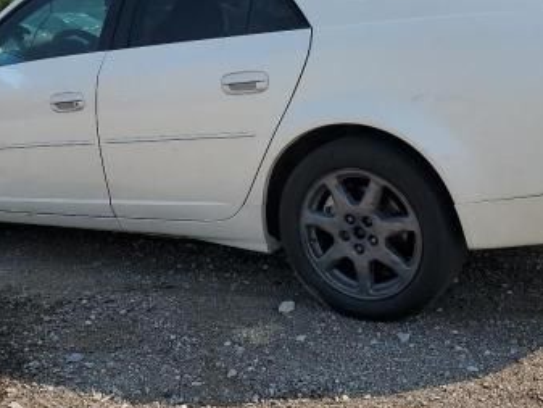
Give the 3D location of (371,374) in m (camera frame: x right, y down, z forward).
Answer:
(0.35, 0.60, 3.02)

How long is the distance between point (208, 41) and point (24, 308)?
148 centimetres

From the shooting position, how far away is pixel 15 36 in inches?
171

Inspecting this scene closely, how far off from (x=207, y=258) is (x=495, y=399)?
1.91m

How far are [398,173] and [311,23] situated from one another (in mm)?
692

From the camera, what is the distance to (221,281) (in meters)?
4.02

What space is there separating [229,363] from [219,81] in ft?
3.70

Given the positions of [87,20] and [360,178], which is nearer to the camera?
[360,178]

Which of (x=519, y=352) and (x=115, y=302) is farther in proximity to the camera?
(x=115, y=302)

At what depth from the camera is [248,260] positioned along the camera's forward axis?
168 inches

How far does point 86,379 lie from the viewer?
3.17 meters

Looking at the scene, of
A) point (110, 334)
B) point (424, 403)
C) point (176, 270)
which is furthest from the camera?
point (176, 270)

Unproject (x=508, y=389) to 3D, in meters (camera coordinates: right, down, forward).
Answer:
(0.78, 0.61, 2.84)

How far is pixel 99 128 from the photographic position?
152 inches

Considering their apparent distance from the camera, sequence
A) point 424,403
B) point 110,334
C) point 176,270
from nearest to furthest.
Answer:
point 424,403 < point 110,334 < point 176,270

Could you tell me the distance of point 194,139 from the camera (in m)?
3.58

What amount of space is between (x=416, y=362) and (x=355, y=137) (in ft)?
2.81

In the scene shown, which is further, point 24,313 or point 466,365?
point 24,313

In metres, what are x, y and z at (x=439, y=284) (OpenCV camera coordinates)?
(0.63, 0.30, 3.21)

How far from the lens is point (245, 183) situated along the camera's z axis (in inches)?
139

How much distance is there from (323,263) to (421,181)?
0.58m

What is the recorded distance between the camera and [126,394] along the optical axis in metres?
3.05

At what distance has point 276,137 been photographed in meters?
3.36
